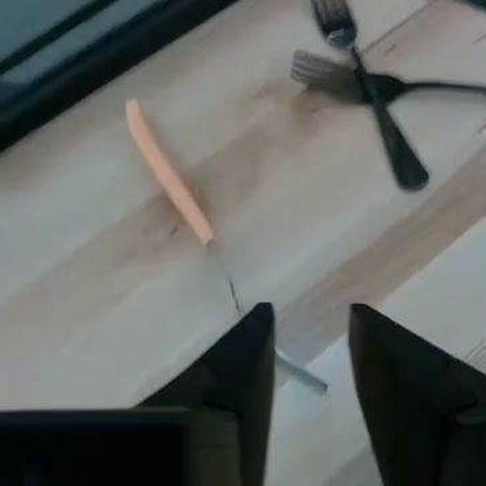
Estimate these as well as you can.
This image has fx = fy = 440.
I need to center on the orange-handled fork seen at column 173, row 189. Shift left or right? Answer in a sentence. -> Relative to my fingers, the orange-handled fork seen at column 173, row 189 is on my left.
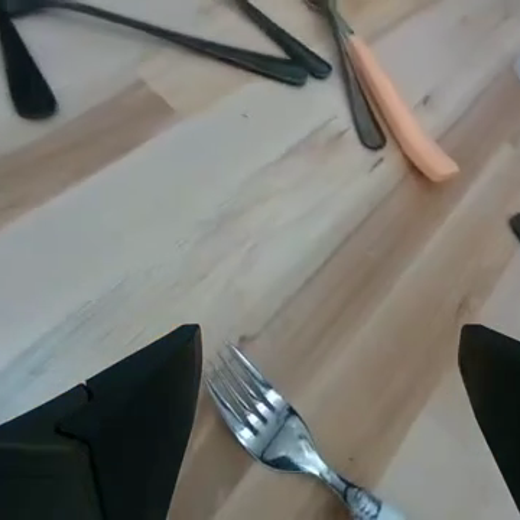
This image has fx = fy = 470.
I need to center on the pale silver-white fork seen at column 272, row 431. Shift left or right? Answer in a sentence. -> Relative to my fingers, the pale silver-white fork seen at column 272, row 431 is on my left.
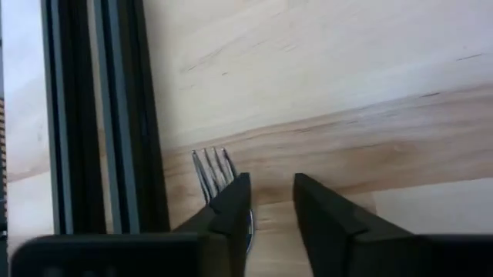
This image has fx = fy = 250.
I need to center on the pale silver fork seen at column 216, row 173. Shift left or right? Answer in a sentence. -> Relative to my fingers, the pale silver fork seen at column 216, row 173 is on my left.
